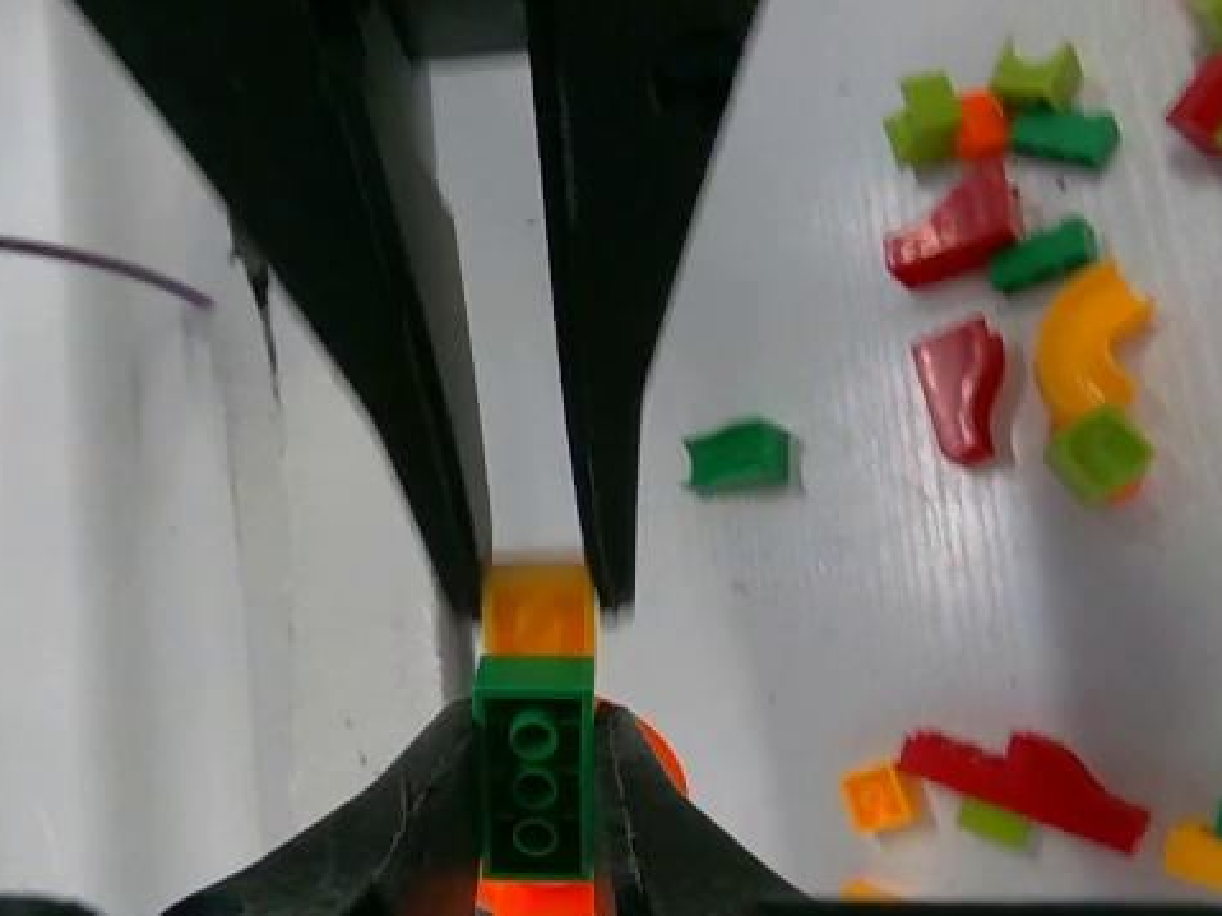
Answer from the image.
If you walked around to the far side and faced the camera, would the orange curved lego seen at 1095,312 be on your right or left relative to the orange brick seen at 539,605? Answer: left
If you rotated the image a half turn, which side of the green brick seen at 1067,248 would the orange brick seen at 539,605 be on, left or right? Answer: right
